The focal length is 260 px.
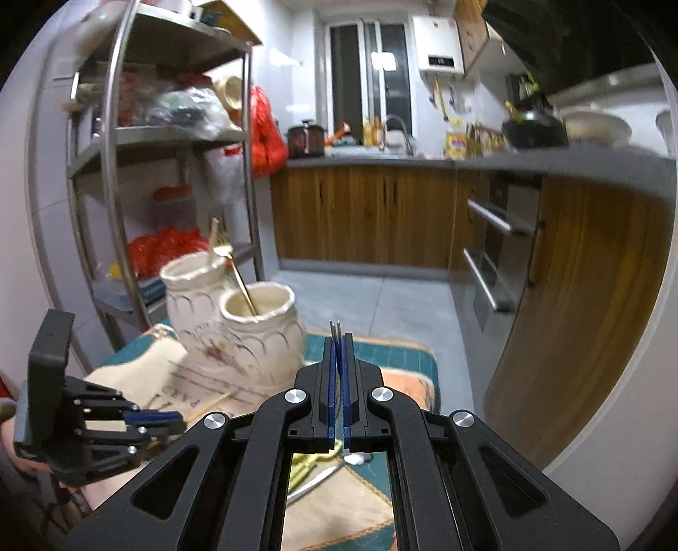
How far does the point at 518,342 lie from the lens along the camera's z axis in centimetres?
49.3

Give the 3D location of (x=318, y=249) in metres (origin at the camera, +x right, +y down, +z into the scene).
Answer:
(-0.140, -0.213, 1.771)

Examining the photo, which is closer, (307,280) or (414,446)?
(414,446)

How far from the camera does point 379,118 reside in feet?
6.180

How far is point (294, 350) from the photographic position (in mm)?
257

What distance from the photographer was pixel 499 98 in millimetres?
1250

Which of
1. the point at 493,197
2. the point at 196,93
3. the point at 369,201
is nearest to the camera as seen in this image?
the point at 196,93

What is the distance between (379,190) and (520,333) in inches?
48.32

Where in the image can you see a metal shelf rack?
(111, 155)

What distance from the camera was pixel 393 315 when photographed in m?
1.337

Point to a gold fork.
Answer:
(240, 276)

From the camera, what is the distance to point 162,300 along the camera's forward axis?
0.559 m

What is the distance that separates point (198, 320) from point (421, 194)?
4.829ft

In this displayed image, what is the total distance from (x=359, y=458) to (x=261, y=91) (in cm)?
174.0

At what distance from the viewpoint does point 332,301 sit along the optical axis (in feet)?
4.922

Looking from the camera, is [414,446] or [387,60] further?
[387,60]

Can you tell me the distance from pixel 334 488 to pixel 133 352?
0.352 metres

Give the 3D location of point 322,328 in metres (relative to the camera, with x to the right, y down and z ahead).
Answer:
(-0.084, 0.236, 1.264)

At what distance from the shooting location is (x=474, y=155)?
1.506 meters
